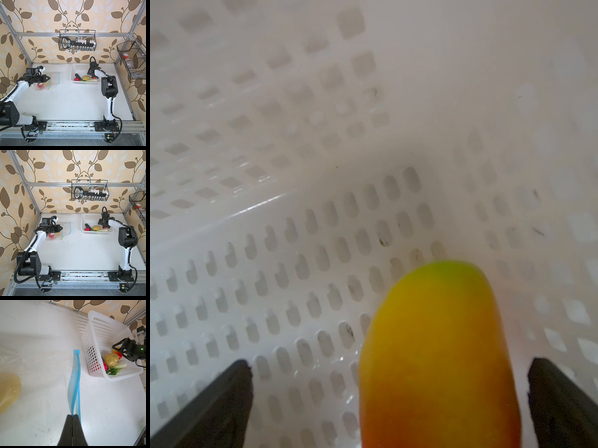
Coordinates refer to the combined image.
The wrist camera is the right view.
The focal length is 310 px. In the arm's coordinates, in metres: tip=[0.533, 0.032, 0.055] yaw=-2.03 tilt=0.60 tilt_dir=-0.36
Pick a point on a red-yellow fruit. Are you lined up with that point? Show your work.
Red-yellow fruit: pixel (439, 363)
Where the gripper would land if lowered vertically: (388, 378)
Error right in the image ≈ 0.015 m
Error up in the image ≈ 0.008 m
Image right, in the arm's axes = (cos(yaw), sin(yaw)) = (cos(-2.03), sin(-2.03)) = (-0.443, -0.896)
Image up, in the arm's axes = (-sin(yaw), cos(yaw)) = (0.896, -0.443)
Move = error right × image right + error up × image up = 0.015 × (-0.443, -0.896) + 0.008 × (0.896, -0.443) = (0.001, -0.017) m
Target = tip + move = (0.533, 0.032) + (0.001, -0.017) = (0.534, 0.015) m
Length of the move = √(0.001² + (-0.017)²) = 0.017 m
Lined up (within 0.02 m)? 0.017 < 0.02, so yes
